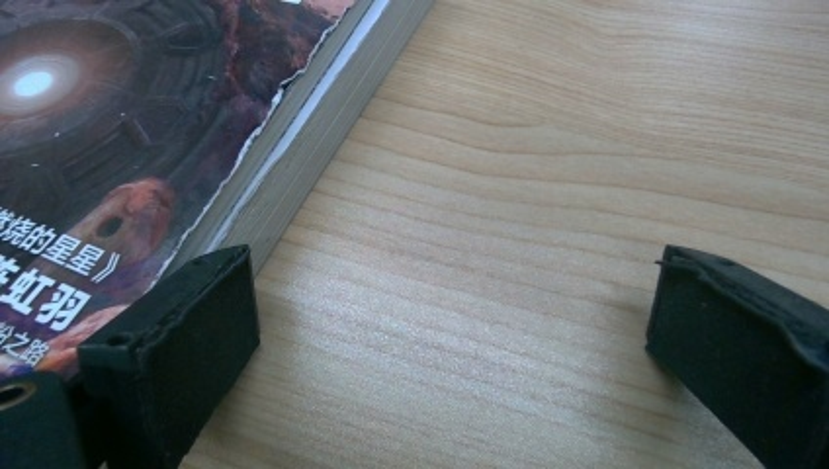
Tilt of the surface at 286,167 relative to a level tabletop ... 88°
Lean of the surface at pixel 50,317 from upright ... 88°
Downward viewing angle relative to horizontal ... 63°
